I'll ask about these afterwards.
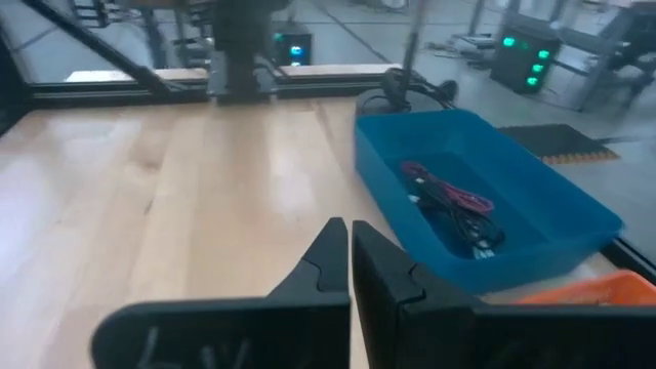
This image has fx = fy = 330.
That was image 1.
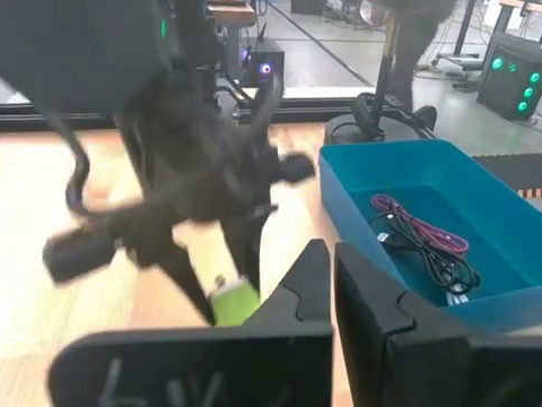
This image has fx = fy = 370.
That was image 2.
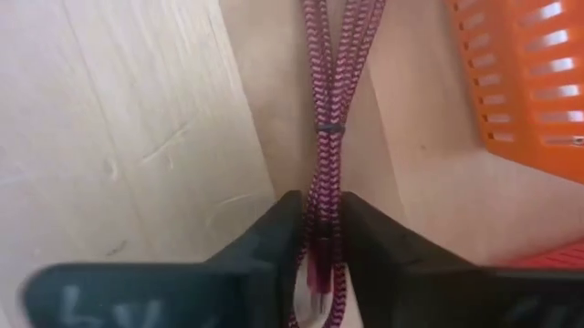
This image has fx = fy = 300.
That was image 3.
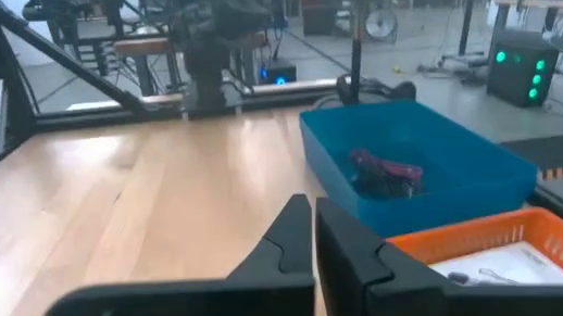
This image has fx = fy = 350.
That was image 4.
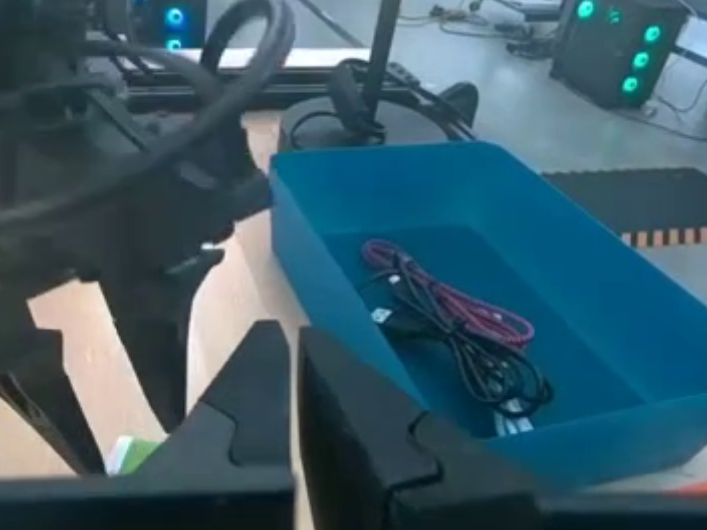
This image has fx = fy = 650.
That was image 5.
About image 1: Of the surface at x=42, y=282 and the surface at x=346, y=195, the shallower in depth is the surface at x=42, y=282.
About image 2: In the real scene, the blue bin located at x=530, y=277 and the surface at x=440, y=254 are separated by 108 millimeters, point to point.
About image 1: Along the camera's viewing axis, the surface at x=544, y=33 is 3038 millimeters out.
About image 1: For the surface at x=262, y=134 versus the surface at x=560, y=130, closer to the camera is the surface at x=262, y=134.
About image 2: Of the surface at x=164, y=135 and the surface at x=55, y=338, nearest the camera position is the surface at x=164, y=135.
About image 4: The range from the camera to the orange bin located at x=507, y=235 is 290 millimeters.
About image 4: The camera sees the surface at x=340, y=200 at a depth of 369 millimeters.
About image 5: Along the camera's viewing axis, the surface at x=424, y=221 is 530 millimeters out.
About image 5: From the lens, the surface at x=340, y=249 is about 483 millimeters away.
